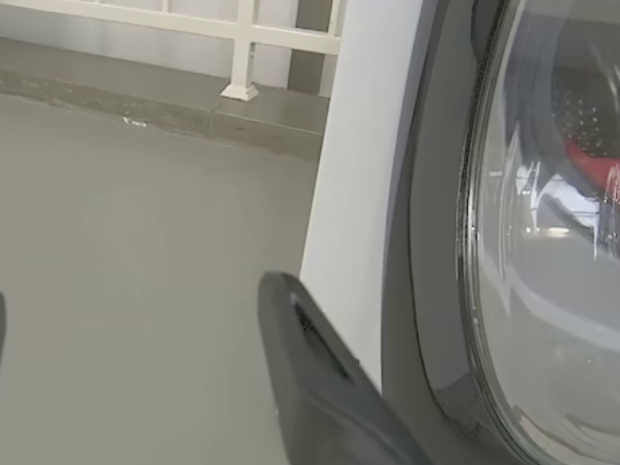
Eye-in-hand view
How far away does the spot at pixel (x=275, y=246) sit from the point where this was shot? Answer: 982 millimetres
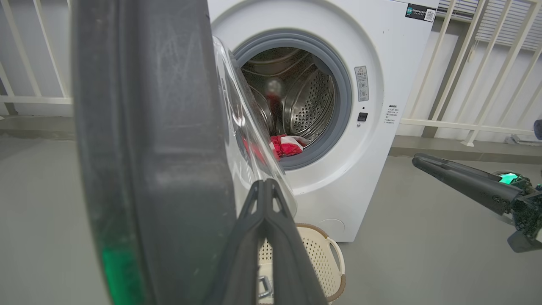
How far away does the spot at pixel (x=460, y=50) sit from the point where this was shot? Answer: 930 millimetres
